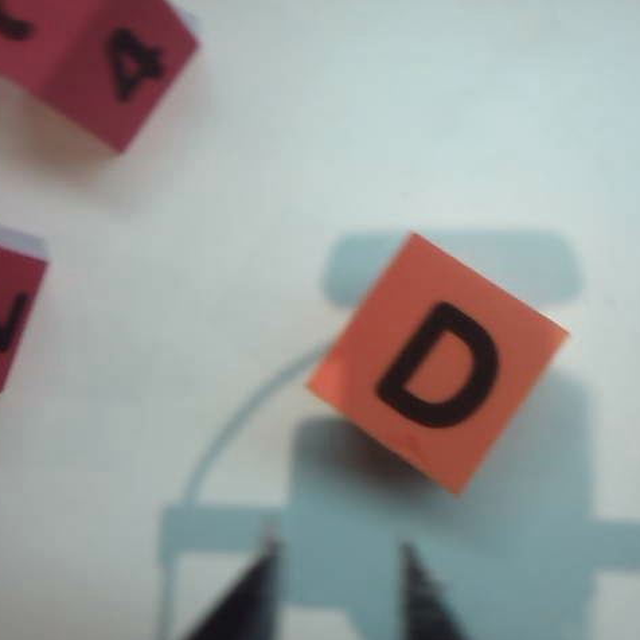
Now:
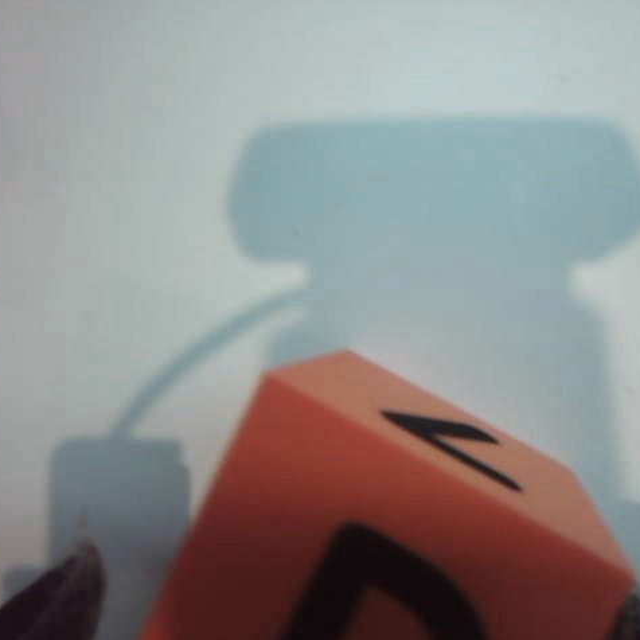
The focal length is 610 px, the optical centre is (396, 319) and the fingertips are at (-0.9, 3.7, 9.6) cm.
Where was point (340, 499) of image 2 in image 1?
[437, 289]
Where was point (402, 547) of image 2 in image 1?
[464, 313]
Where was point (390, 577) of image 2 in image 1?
[457, 327]
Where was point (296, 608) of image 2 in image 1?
[408, 339]
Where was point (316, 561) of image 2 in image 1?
[421, 318]
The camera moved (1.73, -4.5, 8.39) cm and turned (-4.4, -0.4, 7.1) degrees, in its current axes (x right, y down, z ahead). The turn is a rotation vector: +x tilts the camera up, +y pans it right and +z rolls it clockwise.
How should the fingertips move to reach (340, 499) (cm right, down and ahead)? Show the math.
In image 1: (437, 289)
Lens distortion: small
With the camera's turn undone = (437, 289) rotated by (4.4, 0.4, -7.1) degrees = (435, 237)
Disparity in y = 237 − 499 = -262 px
Pixels from centre = 237 − 319 = -82 px
Depth = (focal length × move down − pixels from centre × move ahead) / disparity = (610 × (-4.5) − (-82) × 8.39) / (-262) = (-2745 − (-687.98)) / (-262) = -2057.02 / (-262) = 7.9 cm
Right of the camera = (x − centre x) × depth / focal length = (340 − 396) × 7.9 / 610 = -0.7 cm
Down from the camera = (y − centre y) × depth / focal length = (499 − 319) × 7.9 / 610 = 2.3 cm
Offset = (right, down, depth) − fingertips = (-0.7, 2.3, 7.9) − (-0.9, 3.7, 9.6) = (0.2, -1.4, -1.7) cm
Between the fingers? no
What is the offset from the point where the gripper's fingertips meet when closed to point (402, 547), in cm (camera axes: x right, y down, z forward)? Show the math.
In image 1: (464, 313)
Lens distortion: small
With the camera's turn undone = (464, 313) rotated by (4.4, 0.4, -7.1) degrees = (464, 257)
Disparity in y = 257 − 547 = -290 px
Pixels from centre = 257 − 319 = -62 px
Depth = (focal length × move down − pixels from centre × move ahead) / disparity = (610 × (-4.5) − (-62) × 8.39) / (-290) = (-2745 − (-520.18)) / (-290) = -2224.82 / (-290) = 7.7 cm
Right of the camera = (x − centre x) × depth / focal length = (402 − 396) × 7.7 / 610 = 0.1 cm
Down from the camera = (y − centre y) × depth / focal length = (547 − 319) × 7.7 / 610 = 2.9 cm
Offset = (right, down, depth) − fingertips = (0.1, 2.9, 7.7) − (-0.9, 3.7, 9.6) = (1.0, -0.8, -1.9) cm
Between the fingers? maybe
